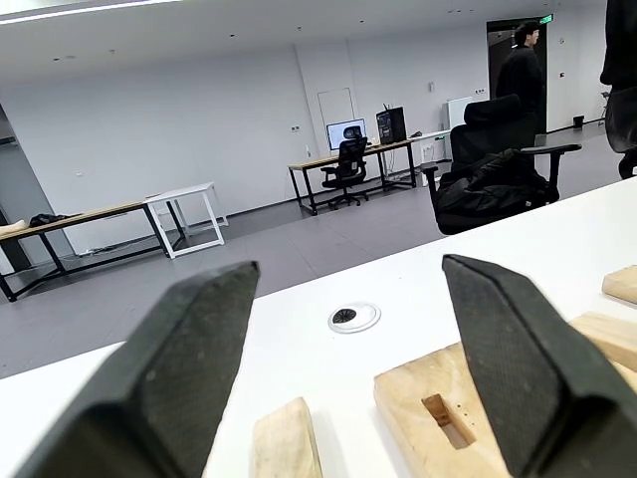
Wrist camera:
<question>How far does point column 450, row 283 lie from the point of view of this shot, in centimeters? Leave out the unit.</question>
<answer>9.4</answer>
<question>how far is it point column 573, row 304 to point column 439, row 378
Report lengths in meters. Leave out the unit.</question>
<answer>0.193</answer>
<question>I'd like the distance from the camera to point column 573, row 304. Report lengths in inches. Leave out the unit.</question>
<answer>12.2</answer>
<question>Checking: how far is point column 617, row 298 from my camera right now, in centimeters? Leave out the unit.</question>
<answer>30.3</answer>
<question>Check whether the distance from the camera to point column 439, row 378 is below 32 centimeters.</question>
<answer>yes</answer>
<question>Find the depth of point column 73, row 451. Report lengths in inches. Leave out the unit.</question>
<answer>1.7</answer>
